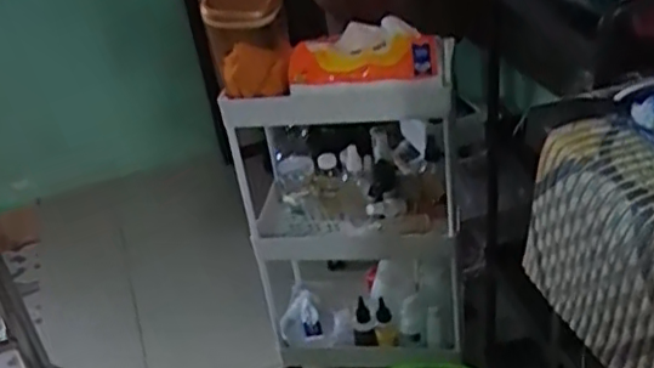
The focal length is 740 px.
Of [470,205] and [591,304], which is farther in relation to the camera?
[470,205]

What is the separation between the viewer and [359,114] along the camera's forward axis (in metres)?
1.12

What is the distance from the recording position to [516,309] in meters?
1.33

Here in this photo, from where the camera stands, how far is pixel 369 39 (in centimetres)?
109.1

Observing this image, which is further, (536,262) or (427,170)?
(427,170)

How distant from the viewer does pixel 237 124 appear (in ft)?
3.95

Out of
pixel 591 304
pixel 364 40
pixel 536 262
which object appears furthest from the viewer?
pixel 364 40

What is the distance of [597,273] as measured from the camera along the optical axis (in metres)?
0.60

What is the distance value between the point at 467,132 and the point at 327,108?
0.40 meters

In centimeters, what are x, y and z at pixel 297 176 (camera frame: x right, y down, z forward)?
(-5.2, -1.3, 134.9)

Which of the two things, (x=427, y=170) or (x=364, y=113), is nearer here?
(x=364, y=113)

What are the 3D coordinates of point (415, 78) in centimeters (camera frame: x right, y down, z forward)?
(12.5, -14.9, 104.9)

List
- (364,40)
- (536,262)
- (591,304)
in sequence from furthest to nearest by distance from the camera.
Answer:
(364,40), (536,262), (591,304)

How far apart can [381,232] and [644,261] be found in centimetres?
78.5

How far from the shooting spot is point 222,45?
3.589 ft

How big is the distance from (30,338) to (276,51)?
989mm

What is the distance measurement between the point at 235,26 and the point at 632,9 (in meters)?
0.52

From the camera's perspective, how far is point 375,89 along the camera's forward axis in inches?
43.08

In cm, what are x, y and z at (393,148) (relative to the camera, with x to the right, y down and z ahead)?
(13.6, -7.1, 151.0)

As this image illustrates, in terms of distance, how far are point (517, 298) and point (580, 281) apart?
0.73 meters

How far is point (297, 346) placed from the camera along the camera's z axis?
1.45m

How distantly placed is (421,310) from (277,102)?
0.52 m

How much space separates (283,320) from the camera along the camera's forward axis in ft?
4.80
